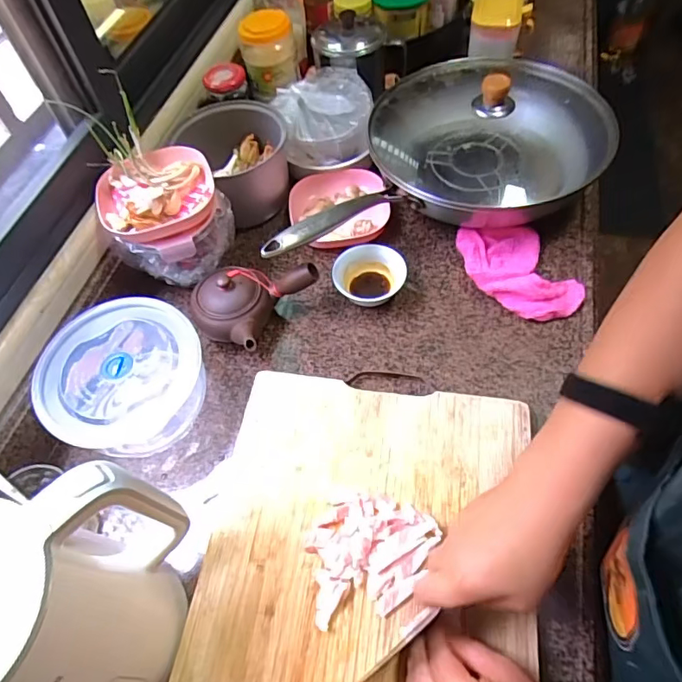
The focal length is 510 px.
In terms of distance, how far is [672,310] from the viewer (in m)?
0.34

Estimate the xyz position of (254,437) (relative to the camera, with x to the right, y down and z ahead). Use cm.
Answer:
(-9.7, 10.8, 56.2)

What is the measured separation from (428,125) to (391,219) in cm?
21.4

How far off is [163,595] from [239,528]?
3.51 inches

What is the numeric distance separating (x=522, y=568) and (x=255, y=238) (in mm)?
569

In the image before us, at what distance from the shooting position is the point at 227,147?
2.668ft

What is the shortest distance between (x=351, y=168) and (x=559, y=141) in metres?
0.31

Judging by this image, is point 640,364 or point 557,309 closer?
point 640,364

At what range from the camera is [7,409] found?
1.780 ft

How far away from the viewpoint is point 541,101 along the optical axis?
2.512 ft

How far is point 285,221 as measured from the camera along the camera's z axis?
30.69 inches

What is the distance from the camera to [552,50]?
4.045ft

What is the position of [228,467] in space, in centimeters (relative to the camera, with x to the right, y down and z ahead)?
(-12.4, 13.9, 55.6)

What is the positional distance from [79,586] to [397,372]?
38.8cm

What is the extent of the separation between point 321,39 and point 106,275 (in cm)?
51.9

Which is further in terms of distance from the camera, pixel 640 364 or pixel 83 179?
pixel 83 179

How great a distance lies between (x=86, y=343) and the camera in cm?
56.3

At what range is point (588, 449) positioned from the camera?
35.6 centimetres

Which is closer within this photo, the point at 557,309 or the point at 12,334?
the point at 12,334

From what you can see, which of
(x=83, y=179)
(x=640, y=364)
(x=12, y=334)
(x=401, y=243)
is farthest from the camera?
(x=401, y=243)

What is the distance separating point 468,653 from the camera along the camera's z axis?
1.344 feet

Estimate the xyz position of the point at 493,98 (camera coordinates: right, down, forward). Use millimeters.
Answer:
(200, -319, 670)

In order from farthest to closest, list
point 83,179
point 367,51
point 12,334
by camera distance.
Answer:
1. point 367,51
2. point 83,179
3. point 12,334
